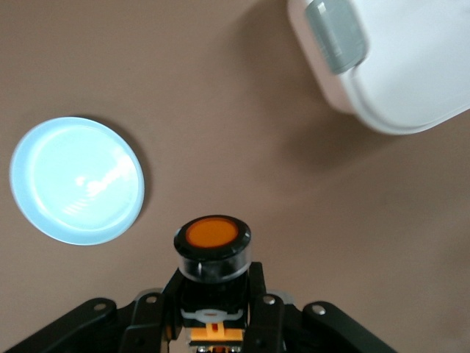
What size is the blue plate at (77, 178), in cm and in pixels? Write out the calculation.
True size ≈ 18.2 cm
Opposite edges: (10, 180), (143, 180)
Size in pixels = 143 - 10 = 133 px
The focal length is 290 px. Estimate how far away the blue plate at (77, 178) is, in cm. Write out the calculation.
Depth = focal length * true size / size in pixels = 290 * 18.2 / 133 = 39.7 cm
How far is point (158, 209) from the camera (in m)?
0.428
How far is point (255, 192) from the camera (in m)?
0.429
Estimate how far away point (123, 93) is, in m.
0.394
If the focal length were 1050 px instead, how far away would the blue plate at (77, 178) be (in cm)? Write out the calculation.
Depth = focal length * true size / size in pixels = 1050 * 18.2 / 133 = 143.7 cm
